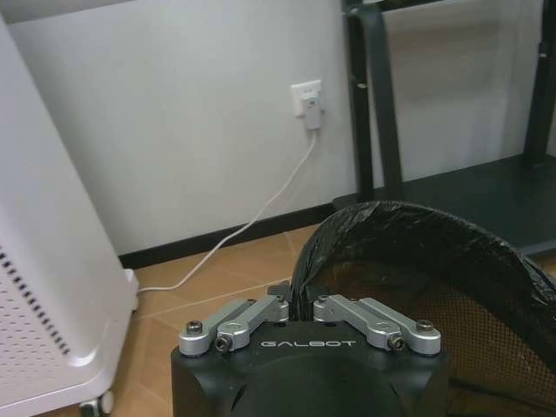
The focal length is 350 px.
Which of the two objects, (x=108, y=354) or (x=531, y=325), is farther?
(x=108, y=354)

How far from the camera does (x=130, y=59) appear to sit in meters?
0.828

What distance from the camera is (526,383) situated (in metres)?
0.262

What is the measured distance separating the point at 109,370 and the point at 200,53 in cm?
72.8

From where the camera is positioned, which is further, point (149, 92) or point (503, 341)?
point (149, 92)

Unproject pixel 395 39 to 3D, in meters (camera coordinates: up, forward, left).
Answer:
(0.450, 0.914, -0.313)

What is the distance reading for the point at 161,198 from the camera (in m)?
0.994

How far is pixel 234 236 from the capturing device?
1080 millimetres

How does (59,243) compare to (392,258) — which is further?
(59,243)

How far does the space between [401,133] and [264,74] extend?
44.8 centimetres

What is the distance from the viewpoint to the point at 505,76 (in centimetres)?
102.2

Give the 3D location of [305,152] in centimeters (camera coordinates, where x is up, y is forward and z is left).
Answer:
(16.3, 101.2, -8.0)

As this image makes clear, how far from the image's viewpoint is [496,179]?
3.236 ft

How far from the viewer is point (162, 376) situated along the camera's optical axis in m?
0.696

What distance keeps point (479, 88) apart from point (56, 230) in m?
1.150

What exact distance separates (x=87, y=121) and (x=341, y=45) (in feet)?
2.237

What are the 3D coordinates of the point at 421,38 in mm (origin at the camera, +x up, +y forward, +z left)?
(464, 931, -391)

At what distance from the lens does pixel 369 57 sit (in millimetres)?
689

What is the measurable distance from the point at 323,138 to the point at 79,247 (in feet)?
2.234

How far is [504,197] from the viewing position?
893 mm

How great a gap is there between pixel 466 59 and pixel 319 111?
46.5 cm

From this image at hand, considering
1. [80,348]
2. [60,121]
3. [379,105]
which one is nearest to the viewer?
[80,348]

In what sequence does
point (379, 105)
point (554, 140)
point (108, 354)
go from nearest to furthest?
point (108, 354) < point (379, 105) < point (554, 140)
